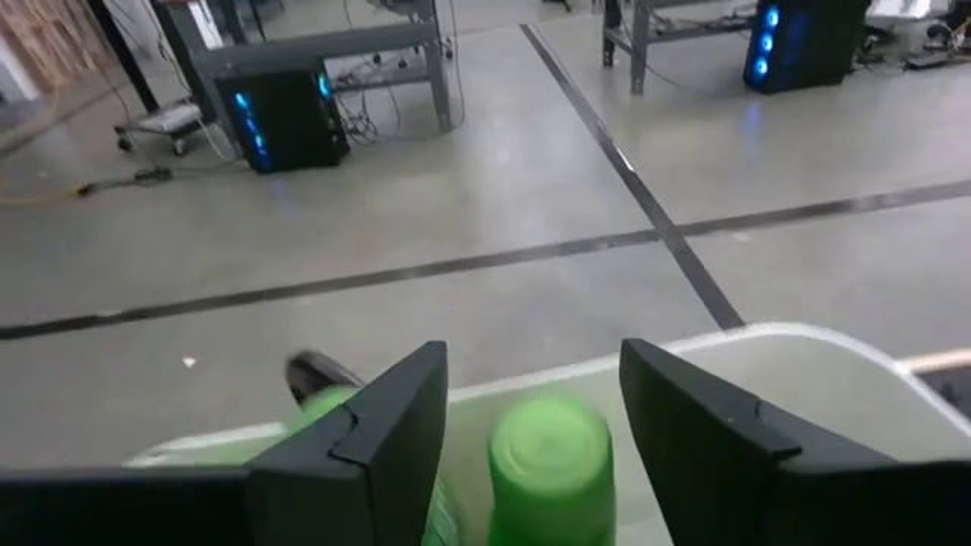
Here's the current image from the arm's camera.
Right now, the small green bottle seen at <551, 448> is 21 millimetres from the gripper tips.
